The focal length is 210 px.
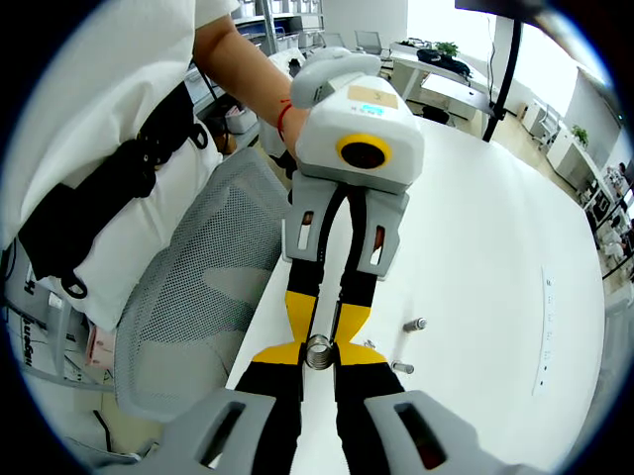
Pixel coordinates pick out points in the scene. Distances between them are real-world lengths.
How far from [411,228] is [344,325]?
0.890 feet

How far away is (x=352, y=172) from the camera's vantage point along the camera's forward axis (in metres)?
0.12

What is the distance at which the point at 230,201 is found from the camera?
0.29 metres

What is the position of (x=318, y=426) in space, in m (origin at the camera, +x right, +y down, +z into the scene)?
(-0.003, 0.252, 0.212)

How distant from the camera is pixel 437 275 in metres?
0.30

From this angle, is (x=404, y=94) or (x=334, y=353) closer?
(x=334, y=353)

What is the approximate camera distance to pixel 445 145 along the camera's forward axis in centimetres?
46.2

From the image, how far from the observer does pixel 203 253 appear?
26.5 centimetres

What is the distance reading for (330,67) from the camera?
8.5 centimetres

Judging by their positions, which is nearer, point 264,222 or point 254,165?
point 254,165

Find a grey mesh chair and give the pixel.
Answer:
[198, 297]

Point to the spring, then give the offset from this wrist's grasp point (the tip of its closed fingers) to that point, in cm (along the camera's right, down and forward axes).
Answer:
[318,351], offset (-0.5, -0.1, -1.5)

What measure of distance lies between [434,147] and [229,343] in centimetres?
64.0

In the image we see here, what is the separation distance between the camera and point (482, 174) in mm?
406

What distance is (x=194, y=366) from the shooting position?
22.6 centimetres

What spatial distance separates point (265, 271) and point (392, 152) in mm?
304

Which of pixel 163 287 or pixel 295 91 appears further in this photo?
pixel 163 287

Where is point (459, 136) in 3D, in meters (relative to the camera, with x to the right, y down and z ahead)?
(0.441, -0.349, 0.490)

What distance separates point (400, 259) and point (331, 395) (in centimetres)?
23.3
